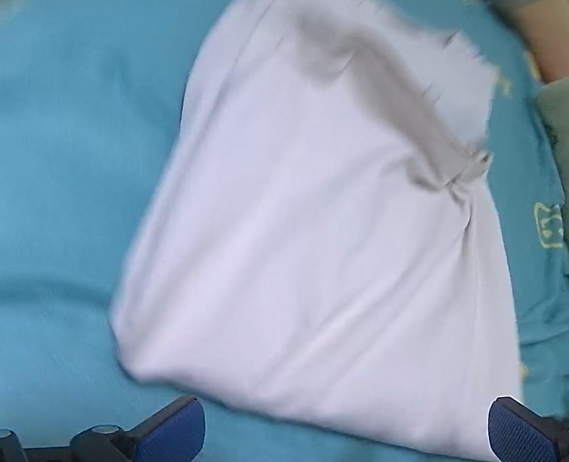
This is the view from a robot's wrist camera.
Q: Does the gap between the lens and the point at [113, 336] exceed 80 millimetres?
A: Yes
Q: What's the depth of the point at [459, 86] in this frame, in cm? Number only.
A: 43
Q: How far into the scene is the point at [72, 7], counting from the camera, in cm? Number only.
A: 28
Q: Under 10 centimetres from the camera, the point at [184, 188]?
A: No
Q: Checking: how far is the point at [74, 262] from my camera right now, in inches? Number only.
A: 8
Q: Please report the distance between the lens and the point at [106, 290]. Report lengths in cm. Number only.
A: 20
